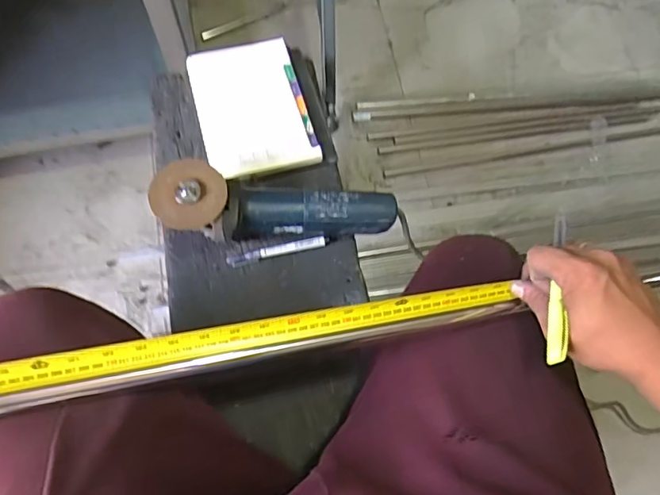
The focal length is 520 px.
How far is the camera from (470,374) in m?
0.46

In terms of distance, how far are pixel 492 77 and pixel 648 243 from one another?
0.54m

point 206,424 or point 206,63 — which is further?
point 206,63

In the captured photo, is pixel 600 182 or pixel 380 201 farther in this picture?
pixel 600 182

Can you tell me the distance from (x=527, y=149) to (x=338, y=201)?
75.1cm

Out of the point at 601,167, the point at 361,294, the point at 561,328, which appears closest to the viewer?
the point at 561,328

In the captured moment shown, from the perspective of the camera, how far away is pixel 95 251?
108.3 centimetres

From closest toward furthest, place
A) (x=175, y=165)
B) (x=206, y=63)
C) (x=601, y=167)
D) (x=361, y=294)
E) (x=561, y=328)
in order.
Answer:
(x=561, y=328) → (x=175, y=165) → (x=361, y=294) → (x=206, y=63) → (x=601, y=167)

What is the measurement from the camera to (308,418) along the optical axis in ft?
2.02

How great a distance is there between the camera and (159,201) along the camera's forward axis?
600mm

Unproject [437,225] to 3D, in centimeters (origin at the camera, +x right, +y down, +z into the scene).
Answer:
(23.3, -4.7, 113.2)

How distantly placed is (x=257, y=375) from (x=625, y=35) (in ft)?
4.15

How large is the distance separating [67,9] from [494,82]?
0.94 metres

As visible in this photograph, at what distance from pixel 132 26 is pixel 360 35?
0.55 m

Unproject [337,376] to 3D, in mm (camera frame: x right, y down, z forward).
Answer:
(9, 155, 628)

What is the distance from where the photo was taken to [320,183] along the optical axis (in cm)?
71.9

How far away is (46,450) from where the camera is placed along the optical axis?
391mm

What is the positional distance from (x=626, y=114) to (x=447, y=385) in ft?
3.48

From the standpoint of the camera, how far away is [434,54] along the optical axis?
1.27 meters

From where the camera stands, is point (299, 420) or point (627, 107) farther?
point (627, 107)

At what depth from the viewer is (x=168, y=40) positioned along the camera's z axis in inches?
32.84

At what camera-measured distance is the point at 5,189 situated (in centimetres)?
110.9

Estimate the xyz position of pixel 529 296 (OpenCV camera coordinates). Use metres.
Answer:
(0.189, 0.046, 0.494)
